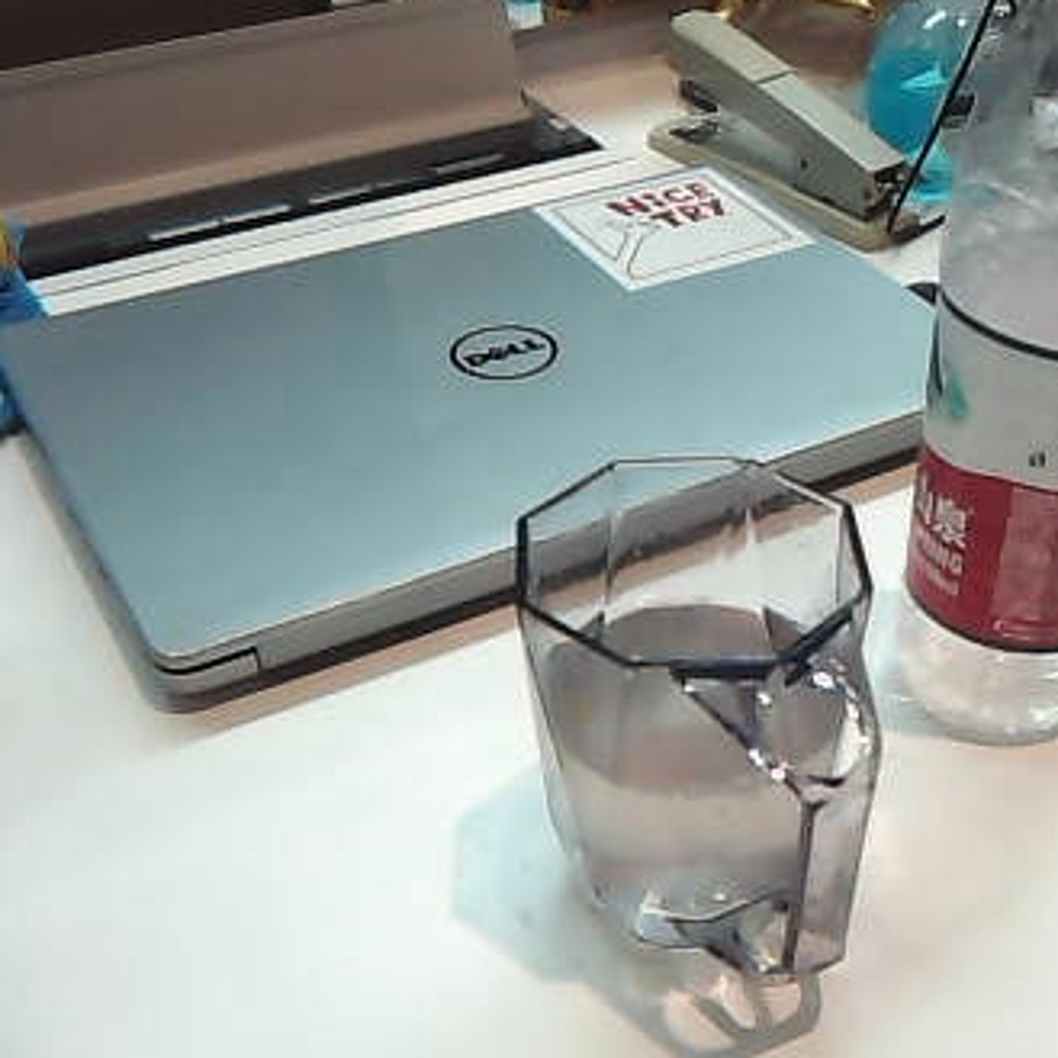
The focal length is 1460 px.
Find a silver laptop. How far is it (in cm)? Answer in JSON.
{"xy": [297, 451], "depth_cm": 49.3}
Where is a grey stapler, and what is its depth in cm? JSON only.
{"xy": [763, 127], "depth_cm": 68.1}
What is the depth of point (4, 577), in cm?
47.5
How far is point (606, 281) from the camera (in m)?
0.584
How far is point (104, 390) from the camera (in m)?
0.520
